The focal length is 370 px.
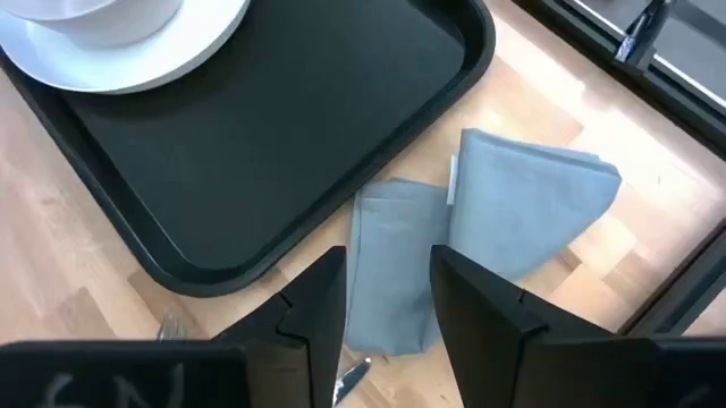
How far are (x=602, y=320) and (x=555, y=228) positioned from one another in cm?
7.6

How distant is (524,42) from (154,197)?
1.149 ft

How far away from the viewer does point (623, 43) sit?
29.3 cm

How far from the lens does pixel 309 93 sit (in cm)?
33.0

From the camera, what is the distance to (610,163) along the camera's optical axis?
0.269 m

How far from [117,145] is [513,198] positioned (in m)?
0.341

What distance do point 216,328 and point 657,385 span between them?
0.297m

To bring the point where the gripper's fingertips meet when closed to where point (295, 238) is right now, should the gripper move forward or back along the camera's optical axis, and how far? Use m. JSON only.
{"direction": "forward", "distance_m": 0.170}

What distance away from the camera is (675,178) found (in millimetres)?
284

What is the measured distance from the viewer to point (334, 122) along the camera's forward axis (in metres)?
0.320

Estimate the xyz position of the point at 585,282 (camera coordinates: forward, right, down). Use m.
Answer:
(0.271, 0.167, 0.058)

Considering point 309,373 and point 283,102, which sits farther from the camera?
point 283,102

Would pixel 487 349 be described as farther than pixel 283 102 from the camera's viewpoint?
No

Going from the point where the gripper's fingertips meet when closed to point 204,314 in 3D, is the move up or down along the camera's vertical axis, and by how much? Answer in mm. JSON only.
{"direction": "down", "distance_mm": 68}

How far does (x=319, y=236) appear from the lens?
29.8 cm

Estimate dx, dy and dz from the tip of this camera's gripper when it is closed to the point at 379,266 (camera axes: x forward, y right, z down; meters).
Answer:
(0.169, 0.004, 0.028)

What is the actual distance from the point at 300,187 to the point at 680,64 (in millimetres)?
329

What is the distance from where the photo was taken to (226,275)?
285mm

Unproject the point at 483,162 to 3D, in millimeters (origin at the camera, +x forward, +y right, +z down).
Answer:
(272, 91, -31)

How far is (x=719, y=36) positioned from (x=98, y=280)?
1.817 feet

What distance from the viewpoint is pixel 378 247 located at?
0.926 ft

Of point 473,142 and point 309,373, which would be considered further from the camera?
point 473,142

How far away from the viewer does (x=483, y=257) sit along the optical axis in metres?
0.252

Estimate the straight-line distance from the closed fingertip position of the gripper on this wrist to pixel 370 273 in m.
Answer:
0.171

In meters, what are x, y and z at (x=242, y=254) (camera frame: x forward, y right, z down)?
(0.297, -0.095, 0.040)
